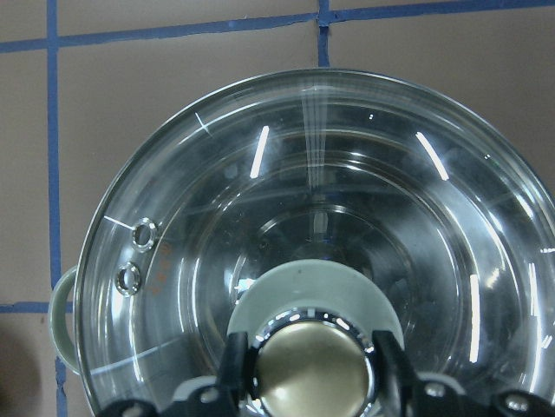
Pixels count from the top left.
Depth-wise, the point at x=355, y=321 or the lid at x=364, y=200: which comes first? It looks like the point at x=355, y=321 is nearer.
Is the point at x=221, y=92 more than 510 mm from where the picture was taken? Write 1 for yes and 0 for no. 0
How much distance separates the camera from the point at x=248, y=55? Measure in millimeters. Estimated at 344 mm.
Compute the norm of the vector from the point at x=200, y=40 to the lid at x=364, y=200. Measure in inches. My estimate is 8.3 in.
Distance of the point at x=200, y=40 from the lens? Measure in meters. 0.349 m or so.
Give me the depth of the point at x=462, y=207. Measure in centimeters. That's 21.9 cm.
